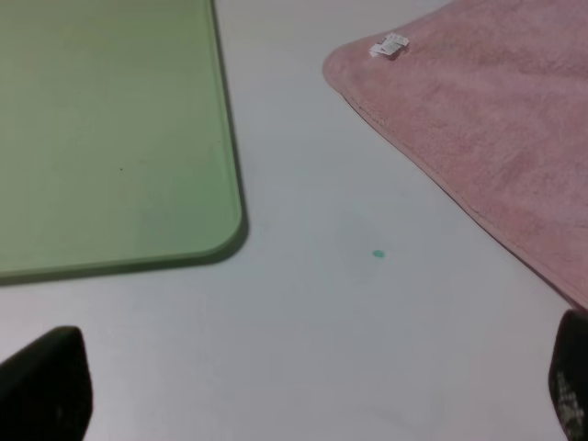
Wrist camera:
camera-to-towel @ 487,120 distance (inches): 18
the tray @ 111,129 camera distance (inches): 17
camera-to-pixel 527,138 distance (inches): 18
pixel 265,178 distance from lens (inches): 17
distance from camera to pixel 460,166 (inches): 17
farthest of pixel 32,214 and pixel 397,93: pixel 397,93
